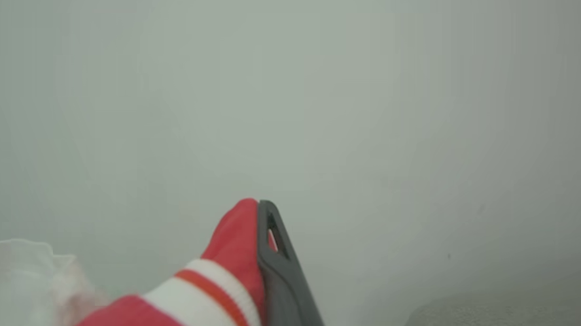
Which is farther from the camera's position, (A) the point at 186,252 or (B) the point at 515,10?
(A) the point at 186,252

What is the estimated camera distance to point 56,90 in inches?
25.21

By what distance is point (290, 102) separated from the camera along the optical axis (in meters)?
0.606

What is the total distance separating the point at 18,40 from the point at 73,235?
0.444 meters

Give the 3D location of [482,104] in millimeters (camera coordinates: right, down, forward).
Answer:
(325, -98, 577)

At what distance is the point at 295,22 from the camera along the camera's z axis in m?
0.574

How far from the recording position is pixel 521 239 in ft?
2.051

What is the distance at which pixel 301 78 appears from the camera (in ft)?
1.952

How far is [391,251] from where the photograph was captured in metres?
0.654

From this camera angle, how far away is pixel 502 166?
598 mm

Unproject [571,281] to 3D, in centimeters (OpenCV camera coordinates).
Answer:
(55.1, 23.3, 63.2)

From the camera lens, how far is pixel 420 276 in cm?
66.3

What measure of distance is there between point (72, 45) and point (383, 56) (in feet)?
1.954

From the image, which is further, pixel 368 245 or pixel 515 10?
pixel 368 245

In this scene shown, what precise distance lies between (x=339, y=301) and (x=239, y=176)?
0.355 m

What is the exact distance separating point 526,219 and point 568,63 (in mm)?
275

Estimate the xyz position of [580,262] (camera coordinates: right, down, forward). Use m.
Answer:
(0.558, 0.193, 0.626)

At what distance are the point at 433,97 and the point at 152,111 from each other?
0.525m

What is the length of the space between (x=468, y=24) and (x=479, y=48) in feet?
0.140

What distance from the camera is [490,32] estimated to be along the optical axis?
55.1 cm
